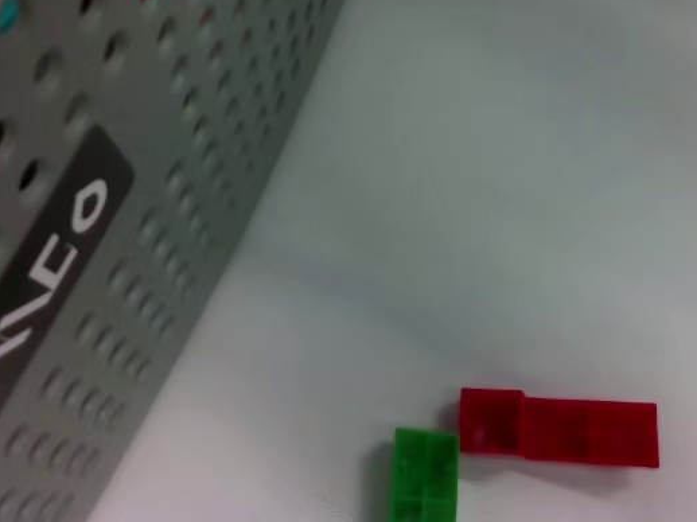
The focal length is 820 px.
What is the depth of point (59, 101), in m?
0.102
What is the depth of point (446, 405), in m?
0.214
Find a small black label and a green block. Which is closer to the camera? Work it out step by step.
Small black label: at (18, 314), depth ≈ 11.4 cm
Green block: at (425, 455), depth ≈ 20.0 cm
Compare the depths: 11.4 < 20.0
Answer: small black label
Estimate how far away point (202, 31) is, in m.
0.141
